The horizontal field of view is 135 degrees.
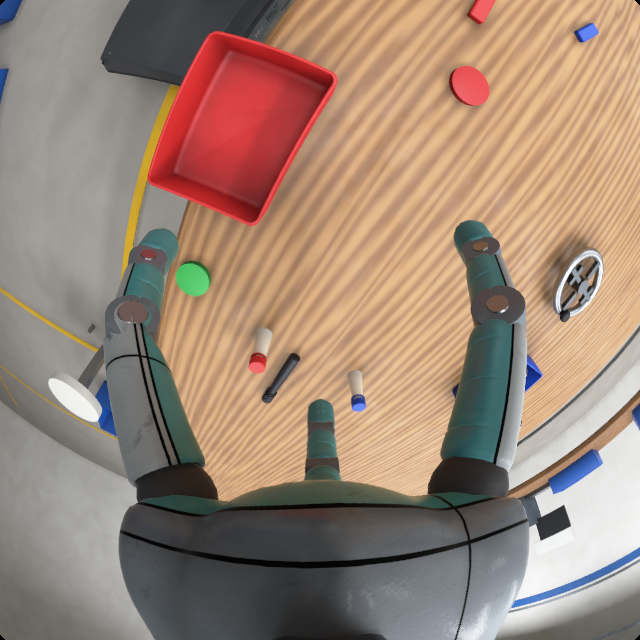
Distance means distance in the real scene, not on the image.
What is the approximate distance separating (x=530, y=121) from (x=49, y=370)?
3173 millimetres

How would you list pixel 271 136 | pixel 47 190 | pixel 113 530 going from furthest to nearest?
1. pixel 113 530
2. pixel 47 190
3. pixel 271 136

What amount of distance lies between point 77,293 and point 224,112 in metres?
1.655

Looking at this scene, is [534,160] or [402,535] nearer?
[402,535]

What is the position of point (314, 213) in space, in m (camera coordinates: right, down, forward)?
(-0.006, -0.108, 0.260)

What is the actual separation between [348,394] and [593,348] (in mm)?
602

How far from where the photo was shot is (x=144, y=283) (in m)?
0.076

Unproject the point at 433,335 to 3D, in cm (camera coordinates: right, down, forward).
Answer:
(16.0, 2.2, 36.0)

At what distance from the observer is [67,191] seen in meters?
0.798

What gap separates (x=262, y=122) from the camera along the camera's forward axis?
0.192 m

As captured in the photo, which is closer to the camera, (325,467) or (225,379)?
(325,467)

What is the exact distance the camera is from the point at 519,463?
304.4 centimetres

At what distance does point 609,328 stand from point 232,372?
80.9cm

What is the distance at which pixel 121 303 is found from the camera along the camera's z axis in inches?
2.56

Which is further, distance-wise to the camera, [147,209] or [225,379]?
[147,209]

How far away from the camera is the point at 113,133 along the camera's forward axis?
0.696m

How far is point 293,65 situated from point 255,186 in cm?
11.9

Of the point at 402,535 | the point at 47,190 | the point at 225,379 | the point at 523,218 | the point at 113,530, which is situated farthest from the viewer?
the point at 113,530

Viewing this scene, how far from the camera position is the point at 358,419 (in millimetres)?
480

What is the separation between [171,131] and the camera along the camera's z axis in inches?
6.39

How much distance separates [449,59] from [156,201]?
3.703 feet

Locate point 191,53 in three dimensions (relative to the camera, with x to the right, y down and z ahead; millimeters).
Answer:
(-352, -729, 420)

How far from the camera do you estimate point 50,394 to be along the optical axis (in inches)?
72.47
